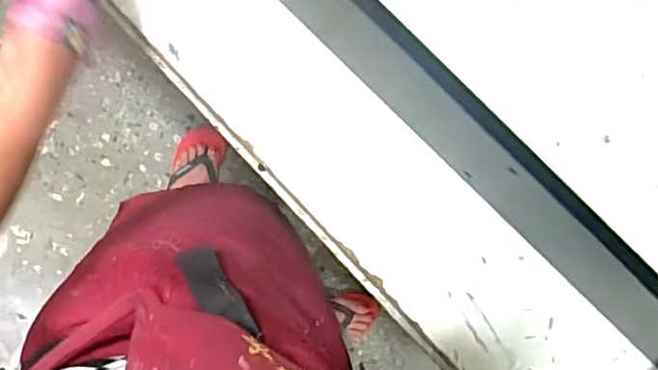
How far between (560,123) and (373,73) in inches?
5.93

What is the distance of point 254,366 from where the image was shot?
0.299 m

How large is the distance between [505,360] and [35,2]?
419mm

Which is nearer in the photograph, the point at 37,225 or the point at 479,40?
the point at 479,40

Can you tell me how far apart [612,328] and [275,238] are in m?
0.322

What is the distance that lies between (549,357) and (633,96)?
0.688 feet

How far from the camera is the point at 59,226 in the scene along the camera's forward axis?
1295 mm

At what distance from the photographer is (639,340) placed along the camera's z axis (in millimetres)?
500

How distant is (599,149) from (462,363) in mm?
195

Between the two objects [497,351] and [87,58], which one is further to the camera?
[87,58]

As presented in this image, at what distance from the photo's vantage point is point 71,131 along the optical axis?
1.271 meters

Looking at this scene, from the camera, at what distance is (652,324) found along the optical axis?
49.2 centimetres

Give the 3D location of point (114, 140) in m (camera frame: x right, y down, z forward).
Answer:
(-0.482, -0.098, 1.291)

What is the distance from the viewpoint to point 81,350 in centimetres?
32.1

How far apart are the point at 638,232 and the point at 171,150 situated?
39.34 inches

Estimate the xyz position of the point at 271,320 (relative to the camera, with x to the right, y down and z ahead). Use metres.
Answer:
(-0.047, 0.107, 0.466)

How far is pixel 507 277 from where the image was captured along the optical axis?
47.8cm

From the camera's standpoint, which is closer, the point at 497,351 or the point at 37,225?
the point at 497,351

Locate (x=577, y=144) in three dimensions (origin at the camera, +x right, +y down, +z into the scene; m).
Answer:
(0.185, -0.030, 0.479)

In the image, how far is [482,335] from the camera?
1.592 feet

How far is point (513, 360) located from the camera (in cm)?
48.7
